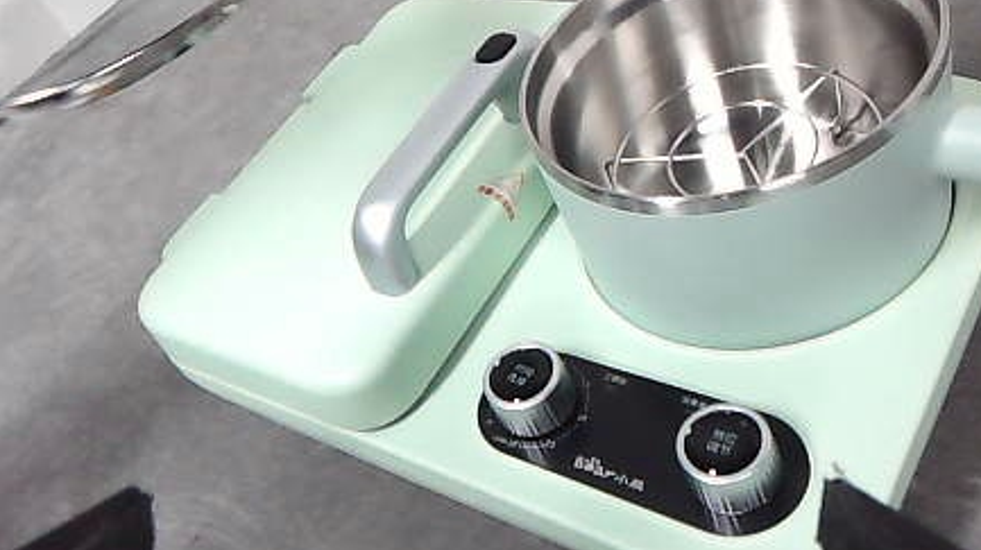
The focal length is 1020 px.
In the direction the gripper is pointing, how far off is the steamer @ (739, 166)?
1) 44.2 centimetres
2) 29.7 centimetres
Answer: 2)
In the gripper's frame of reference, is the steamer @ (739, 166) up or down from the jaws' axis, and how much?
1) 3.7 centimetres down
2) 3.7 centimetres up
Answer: 1)
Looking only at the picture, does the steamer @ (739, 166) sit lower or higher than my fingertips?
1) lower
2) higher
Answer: 2)
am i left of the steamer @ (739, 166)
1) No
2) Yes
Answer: 2)
